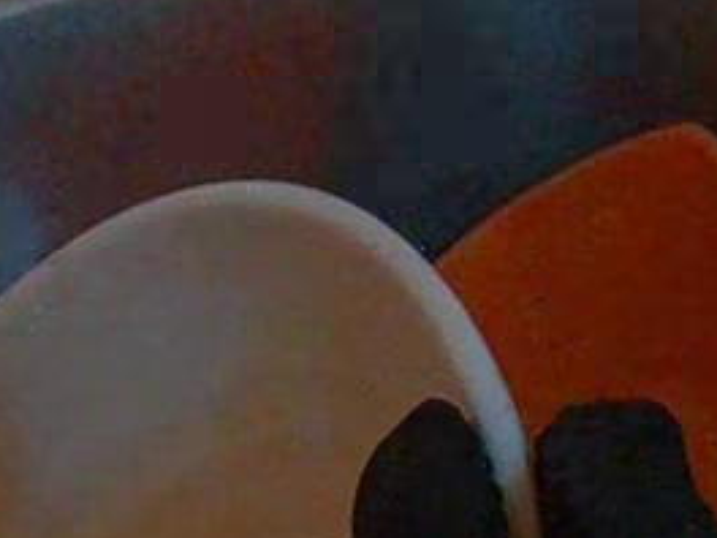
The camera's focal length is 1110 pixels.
Operator: Checking: how far is pixel (x=471, y=406) from my camera right now in cm?
Robot: 9.1 centimetres.
Operator: Need the closer of pixel (x=294, y=495) and pixel (x=362, y=17) to the camera.
Robot: Pixel (x=294, y=495).
Operator: Measure pixel (x=449, y=17) to pixel (x=294, y=495), straight line. In cm, please.
Robot: 24.7 centimetres.
Operator: Tell me the distance from the viewpoint to pixel (x=264, y=341). In cm, please.
Robot: 14.8 centimetres.
Operator: Let me know the depth of pixel (x=449, y=17). In cm, please.
Robot: 37.0 centimetres.
